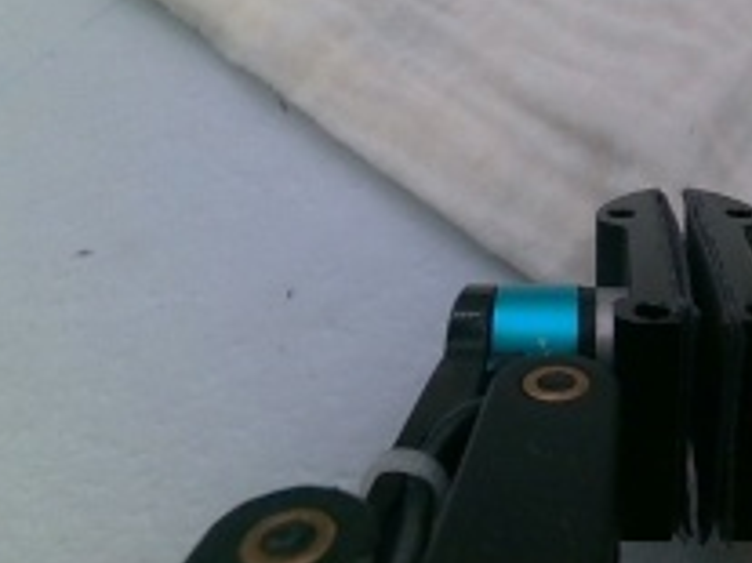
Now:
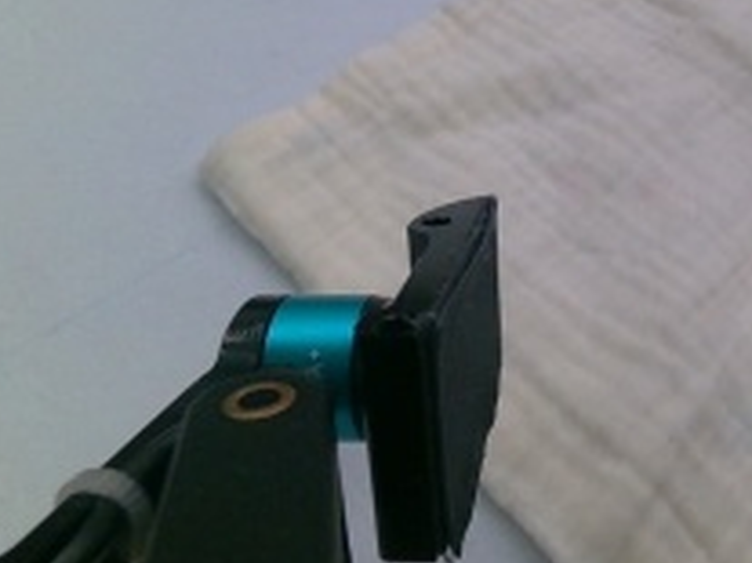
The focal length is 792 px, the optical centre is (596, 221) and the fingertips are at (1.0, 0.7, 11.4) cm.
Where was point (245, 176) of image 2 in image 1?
out of view
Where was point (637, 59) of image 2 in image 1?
out of view
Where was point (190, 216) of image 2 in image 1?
out of view
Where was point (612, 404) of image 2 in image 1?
[610, 100]
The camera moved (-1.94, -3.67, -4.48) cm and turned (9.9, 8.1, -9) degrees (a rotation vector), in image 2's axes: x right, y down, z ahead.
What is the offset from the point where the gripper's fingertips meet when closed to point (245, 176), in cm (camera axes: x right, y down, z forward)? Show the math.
Match in image 1: out of view, so can't triangulate
Estimated depth ≈ 19.7 cm
Right of the camera = (x − centre x) × depth ÷ focal length = (245 − 596) × 19.7 ÷ 792 = -8.7 cm
Down from the camera = (y − centre y) × depth ÷ focal length = (176 − 221) × 19.7 ÷ 792 = -1.1 cm
From the fingertips = (right, down, depth) − fingertips = (-8.7, -1.1, 19.7) − (1.0, 0.7, 11.4) = (-9.7, -1.8, 8.3) cm
Is that point where the fingertips would close? no
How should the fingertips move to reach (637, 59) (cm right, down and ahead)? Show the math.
Match in image 1: out of view, so can't triangulate
Estimated depth ≈ 24.6 cm
Right of the camera = (x − centre x) × depth ÷ focal length = (637 − 596) × 24.6 ÷ 792 = 1.3 cm
Down from the camera = (y − centre y) × depth ÷ focal length = (59 − 221) × 24.6 ÷ 792 = -5.0 cm
From the fingertips = (right, down, depth) − fingertips = (1.3, -5.0, 24.6) − (1.0, 0.7, 11.4) = (0.3, -5.7, 13.2) cm
Is that point where the fingertips would close? no
